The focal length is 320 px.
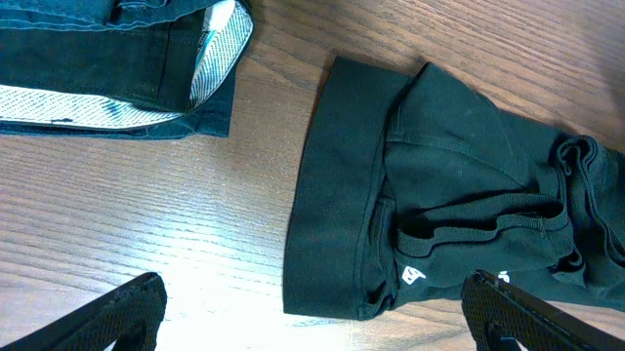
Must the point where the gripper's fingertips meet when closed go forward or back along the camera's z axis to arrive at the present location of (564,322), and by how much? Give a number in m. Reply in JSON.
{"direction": "back", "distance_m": 0.030}

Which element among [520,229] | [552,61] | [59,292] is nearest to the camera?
[59,292]

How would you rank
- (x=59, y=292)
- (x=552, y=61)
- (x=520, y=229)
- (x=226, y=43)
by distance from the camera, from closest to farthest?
(x=226, y=43) < (x=59, y=292) < (x=520, y=229) < (x=552, y=61)

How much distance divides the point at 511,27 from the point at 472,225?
0.631ft

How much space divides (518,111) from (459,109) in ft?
0.25

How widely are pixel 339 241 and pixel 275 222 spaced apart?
0.05 metres

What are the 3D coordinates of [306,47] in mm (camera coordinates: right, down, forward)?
(-7, -104, 254)

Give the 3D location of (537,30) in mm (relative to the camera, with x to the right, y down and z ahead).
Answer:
(214, -140, 303)

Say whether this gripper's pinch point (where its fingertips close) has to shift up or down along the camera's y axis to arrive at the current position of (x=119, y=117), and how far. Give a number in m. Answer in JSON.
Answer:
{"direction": "up", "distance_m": 0.067}

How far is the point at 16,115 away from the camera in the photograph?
158 millimetres

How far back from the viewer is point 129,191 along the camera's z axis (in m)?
0.23

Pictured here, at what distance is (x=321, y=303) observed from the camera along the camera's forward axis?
0.26m

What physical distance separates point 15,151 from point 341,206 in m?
0.23

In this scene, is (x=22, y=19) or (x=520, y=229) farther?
(x=520, y=229)

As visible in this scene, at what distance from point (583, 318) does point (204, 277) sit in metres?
0.38

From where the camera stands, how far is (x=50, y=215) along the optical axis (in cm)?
21.9

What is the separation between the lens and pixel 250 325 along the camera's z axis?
0.25 meters

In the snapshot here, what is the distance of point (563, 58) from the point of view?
310 mm

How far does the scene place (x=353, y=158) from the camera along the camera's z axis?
261 mm

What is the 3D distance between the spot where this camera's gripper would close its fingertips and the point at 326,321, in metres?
0.19

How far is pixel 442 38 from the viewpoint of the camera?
0.921ft

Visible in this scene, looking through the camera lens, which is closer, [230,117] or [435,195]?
[230,117]

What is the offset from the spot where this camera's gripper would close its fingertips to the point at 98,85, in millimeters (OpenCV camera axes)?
(-112, -81, 68)

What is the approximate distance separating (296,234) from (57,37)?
190 mm

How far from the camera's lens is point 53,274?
22.0 cm

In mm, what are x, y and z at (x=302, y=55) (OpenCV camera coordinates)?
(-11, -97, 254)

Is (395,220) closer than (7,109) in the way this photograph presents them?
No
